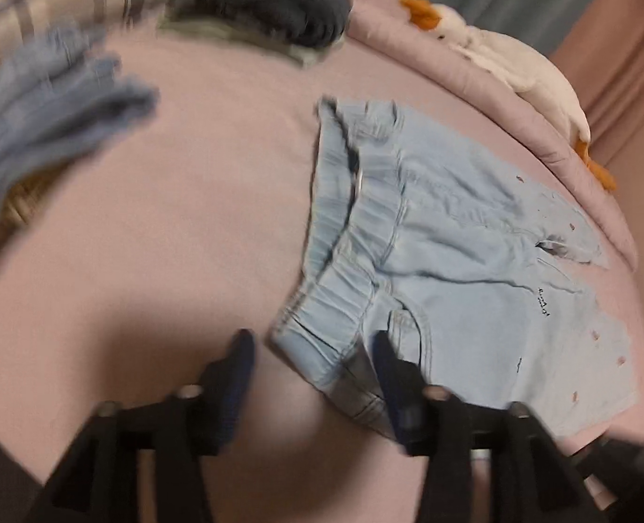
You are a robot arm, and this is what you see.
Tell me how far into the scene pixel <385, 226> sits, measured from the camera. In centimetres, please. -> approximately 15.5 cm
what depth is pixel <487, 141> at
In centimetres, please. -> approximately 37.2 cm
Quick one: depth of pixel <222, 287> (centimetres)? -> approximately 12.9 cm
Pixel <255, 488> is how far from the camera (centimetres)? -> approximately 8.9 cm
